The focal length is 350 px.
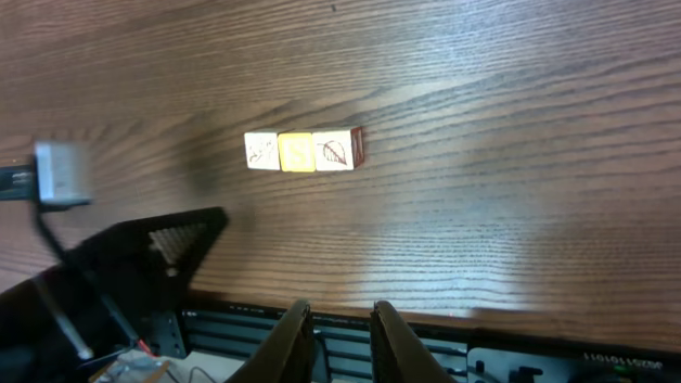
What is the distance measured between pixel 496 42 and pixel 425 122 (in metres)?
0.07

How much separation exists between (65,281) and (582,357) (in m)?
0.34

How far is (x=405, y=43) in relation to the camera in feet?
0.83

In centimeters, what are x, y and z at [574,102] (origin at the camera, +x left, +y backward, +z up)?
(-15.3, -22.9, 5.8)

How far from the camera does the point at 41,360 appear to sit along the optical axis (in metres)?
0.19

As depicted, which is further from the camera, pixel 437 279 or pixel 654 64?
pixel 437 279

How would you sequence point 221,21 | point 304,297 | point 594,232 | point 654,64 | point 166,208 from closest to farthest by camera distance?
point 654,64, point 594,232, point 221,21, point 304,297, point 166,208

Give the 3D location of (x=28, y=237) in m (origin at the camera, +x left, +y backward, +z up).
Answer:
(0.441, -0.492, -0.064)

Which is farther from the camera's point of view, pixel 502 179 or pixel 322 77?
pixel 322 77

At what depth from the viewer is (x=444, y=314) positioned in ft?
1.00

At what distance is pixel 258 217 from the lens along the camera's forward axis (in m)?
0.34

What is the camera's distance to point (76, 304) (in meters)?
0.20

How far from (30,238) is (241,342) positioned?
36.3 centimetres

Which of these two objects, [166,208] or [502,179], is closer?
[502,179]

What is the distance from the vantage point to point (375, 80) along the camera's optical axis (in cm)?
26.8

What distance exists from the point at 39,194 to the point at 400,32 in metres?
0.25

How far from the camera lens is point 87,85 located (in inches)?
14.62

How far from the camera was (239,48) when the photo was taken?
0.981ft

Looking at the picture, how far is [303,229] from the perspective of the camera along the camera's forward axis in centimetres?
33.0

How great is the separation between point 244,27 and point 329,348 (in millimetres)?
298

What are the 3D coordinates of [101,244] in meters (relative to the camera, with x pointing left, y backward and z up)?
(0.141, -0.205, -0.031)

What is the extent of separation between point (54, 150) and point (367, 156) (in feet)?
0.69

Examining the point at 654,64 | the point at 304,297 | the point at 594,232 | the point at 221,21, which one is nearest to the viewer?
the point at 654,64
